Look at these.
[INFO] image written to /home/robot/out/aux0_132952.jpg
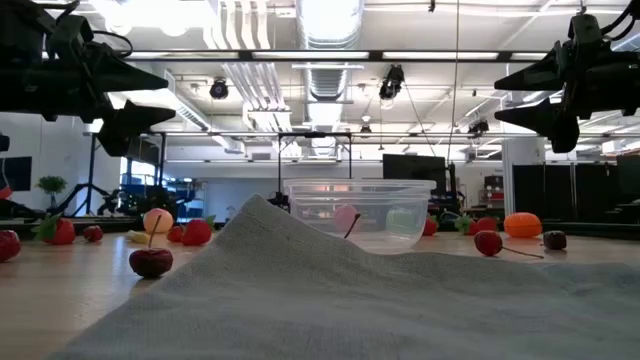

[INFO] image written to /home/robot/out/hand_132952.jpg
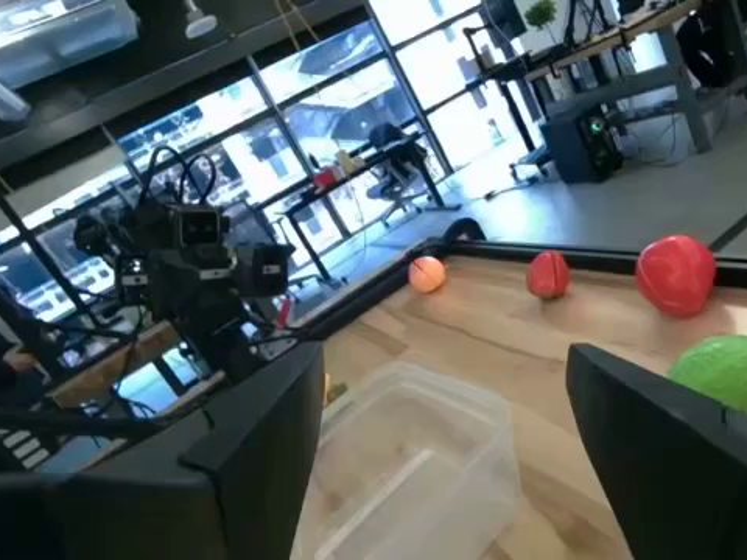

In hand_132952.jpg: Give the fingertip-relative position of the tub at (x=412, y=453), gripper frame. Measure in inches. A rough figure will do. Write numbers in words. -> Zero inches left, nine inches down, ten inches forward.
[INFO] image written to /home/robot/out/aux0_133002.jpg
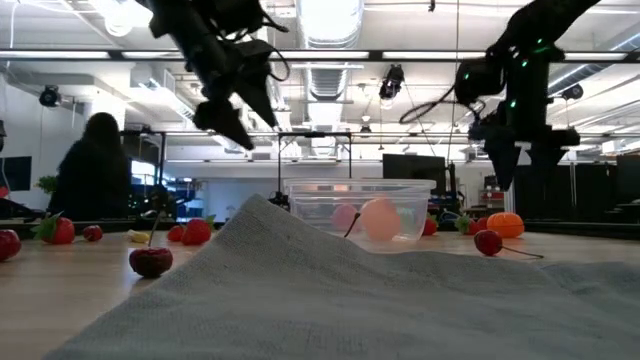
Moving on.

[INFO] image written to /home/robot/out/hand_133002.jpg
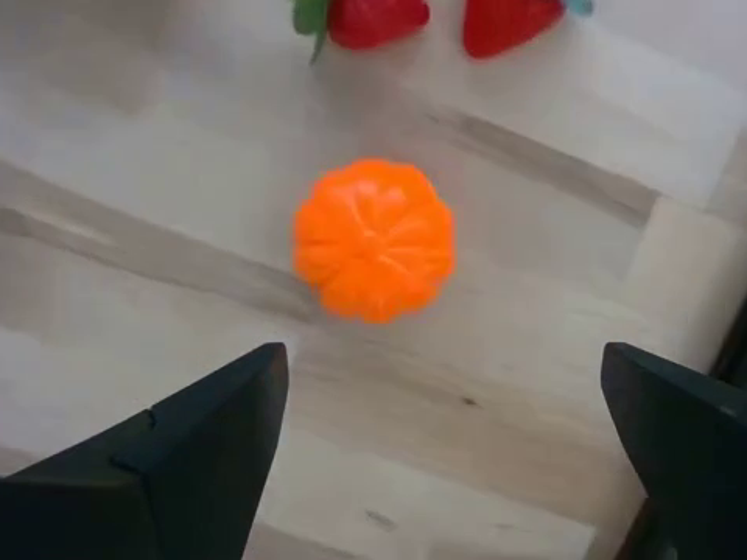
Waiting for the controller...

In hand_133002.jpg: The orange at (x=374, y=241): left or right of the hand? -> Left.
